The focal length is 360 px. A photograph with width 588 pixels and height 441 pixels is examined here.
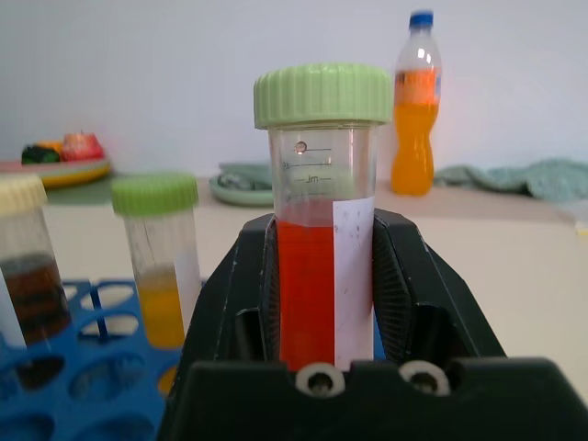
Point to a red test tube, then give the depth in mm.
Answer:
[317,248], 86 mm

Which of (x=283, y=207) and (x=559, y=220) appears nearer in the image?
(x=283, y=207)

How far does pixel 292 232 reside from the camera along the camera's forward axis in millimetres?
88

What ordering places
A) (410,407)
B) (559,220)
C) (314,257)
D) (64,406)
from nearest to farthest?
1. (410,407)
2. (314,257)
3. (64,406)
4. (559,220)

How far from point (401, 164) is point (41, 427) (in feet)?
1.64

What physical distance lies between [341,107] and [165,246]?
0.09 meters

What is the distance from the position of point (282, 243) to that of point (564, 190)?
0.55 metres

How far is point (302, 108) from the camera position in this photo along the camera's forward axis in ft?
0.25

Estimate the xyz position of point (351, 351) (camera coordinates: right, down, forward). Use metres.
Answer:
(0.016, 0.034, 0.094)

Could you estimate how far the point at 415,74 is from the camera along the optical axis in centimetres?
48.0

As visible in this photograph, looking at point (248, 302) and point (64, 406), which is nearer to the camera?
point (248, 302)

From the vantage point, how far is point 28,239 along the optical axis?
0.480 feet

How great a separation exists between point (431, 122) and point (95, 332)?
476 mm

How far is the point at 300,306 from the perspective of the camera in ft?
0.30

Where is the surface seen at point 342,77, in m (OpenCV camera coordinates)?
(0.011, -0.030, 0.075)

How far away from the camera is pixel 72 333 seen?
165 millimetres

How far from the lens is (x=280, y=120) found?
0.08m

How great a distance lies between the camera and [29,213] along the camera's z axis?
143 mm
